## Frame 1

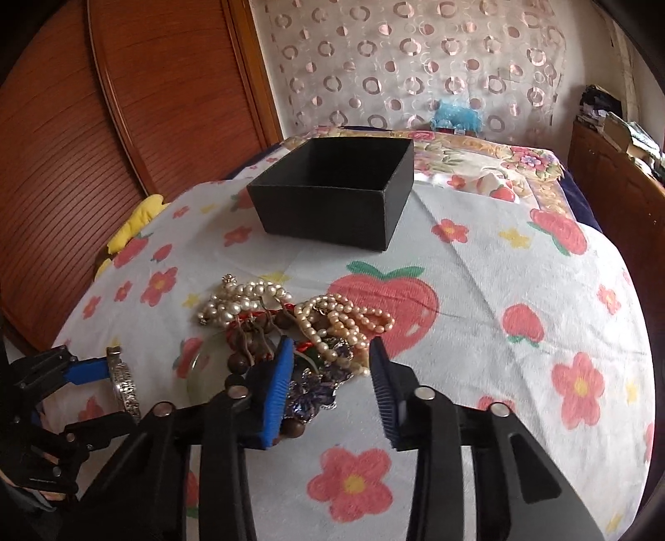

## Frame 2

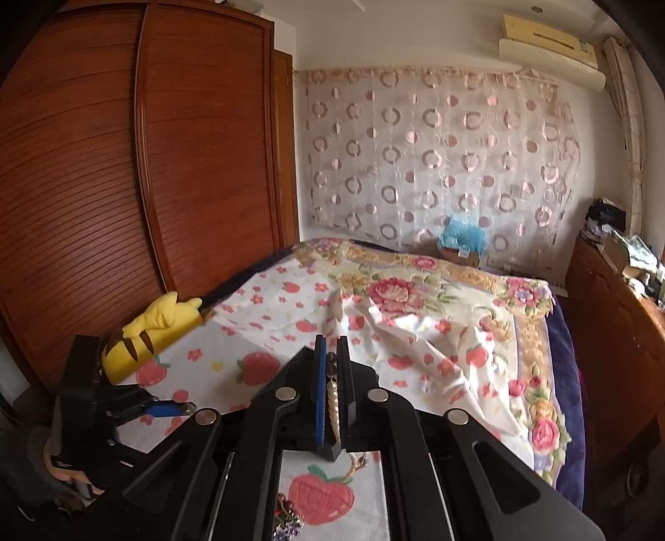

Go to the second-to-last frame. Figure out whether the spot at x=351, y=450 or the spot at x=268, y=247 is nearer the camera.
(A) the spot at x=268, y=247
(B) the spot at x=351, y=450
B
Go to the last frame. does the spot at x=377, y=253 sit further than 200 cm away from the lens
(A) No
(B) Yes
A
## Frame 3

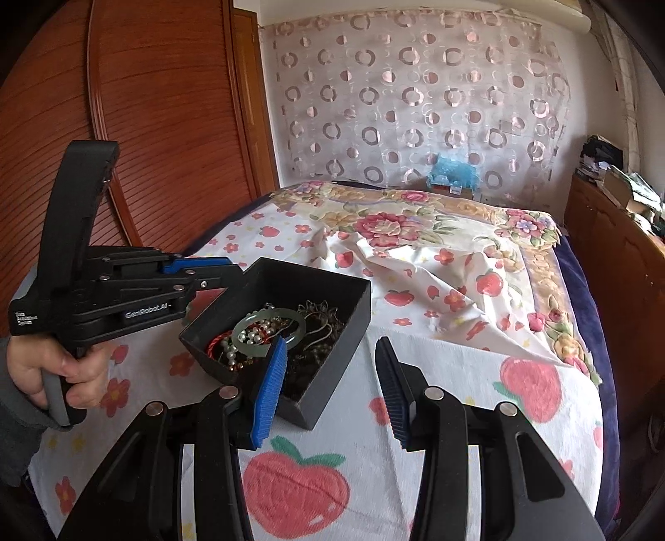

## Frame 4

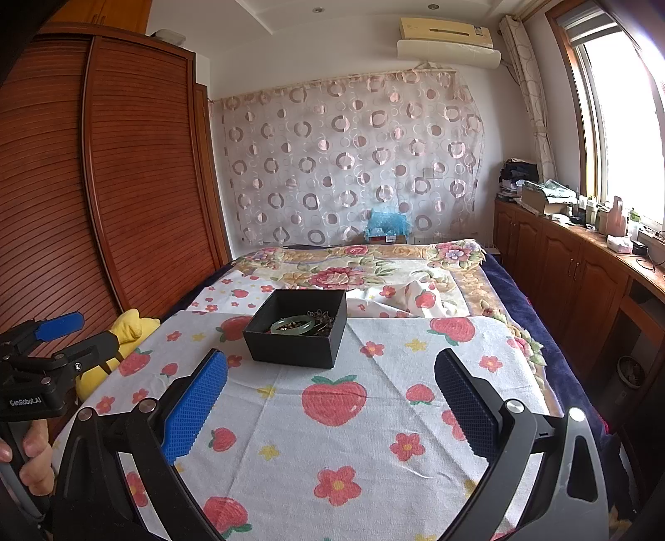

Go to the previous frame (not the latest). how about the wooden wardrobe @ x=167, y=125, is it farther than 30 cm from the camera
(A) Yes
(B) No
A
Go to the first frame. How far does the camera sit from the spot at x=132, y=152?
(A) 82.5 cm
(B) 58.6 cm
B
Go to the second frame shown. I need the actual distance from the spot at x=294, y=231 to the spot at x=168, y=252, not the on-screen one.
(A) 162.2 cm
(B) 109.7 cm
A
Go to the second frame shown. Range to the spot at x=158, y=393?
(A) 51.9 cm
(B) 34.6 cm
B
